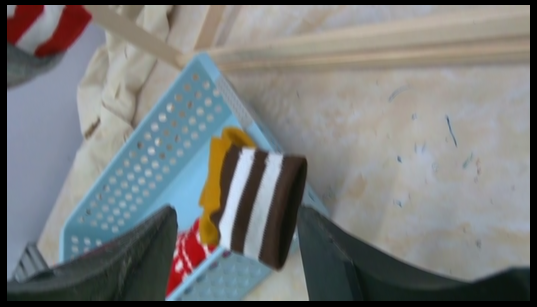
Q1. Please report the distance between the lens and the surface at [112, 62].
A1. 27.4 inches.

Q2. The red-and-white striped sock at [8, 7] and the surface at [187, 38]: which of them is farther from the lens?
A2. The surface at [187, 38].

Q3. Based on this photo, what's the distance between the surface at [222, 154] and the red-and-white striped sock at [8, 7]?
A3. 7.7 inches.

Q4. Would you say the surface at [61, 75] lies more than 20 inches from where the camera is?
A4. Yes.

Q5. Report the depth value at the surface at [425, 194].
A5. 9.1 inches.

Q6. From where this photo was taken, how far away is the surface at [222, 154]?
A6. 8.7 inches.

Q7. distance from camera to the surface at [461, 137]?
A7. 9.1 inches.

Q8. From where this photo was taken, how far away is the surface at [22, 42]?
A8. 9.9 inches.

